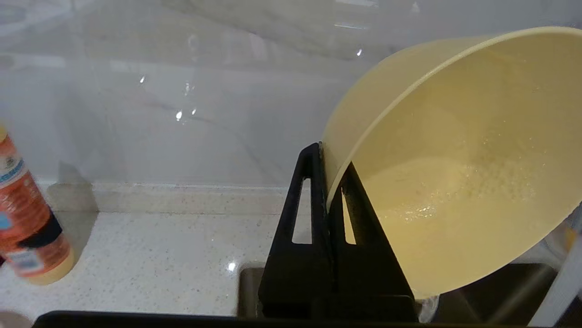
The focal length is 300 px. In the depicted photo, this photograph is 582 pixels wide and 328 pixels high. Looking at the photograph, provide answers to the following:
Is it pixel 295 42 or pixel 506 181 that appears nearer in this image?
pixel 506 181

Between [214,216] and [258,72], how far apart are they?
244mm

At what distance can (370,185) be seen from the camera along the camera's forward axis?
172 millimetres

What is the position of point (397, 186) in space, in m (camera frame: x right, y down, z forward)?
(0.062, 0.009, 0.175)

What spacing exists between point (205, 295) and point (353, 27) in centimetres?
38.9

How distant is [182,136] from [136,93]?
83 mm

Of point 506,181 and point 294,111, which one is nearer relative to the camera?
point 506,181

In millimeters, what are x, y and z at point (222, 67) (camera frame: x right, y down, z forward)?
(-97, -142, 406)

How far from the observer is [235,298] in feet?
1.244

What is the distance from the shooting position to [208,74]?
0.408 m

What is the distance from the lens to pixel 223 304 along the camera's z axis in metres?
0.371

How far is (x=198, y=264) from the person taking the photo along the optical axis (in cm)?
41.7

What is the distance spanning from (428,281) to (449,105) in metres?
0.096

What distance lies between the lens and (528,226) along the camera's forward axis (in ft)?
0.500

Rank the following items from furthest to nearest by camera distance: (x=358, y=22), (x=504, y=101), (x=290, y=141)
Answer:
(x=290, y=141)
(x=358, y=22)
(x=504, y=101)

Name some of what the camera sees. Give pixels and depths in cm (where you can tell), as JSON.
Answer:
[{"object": "orange bottle", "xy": [27, 218]}, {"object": "bowl", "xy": [459, 182], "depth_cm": 17.4}]

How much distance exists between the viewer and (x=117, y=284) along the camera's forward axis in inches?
14.93

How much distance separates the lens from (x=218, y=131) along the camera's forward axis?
0.451 m
